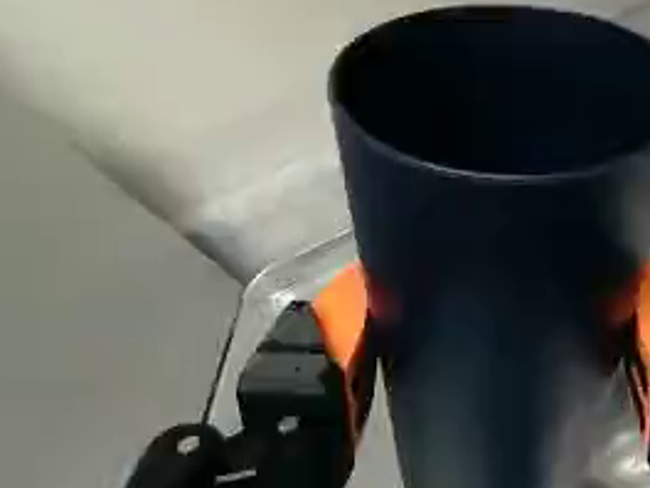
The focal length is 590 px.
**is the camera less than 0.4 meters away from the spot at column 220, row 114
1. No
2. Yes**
1

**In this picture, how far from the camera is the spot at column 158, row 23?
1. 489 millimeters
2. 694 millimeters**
1

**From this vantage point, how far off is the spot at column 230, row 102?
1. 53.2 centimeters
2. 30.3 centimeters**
1

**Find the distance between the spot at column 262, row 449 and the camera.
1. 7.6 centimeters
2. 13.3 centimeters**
2

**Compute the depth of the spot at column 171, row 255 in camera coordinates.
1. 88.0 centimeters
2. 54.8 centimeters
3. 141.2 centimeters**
2

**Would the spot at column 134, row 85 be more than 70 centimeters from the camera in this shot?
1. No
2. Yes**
1

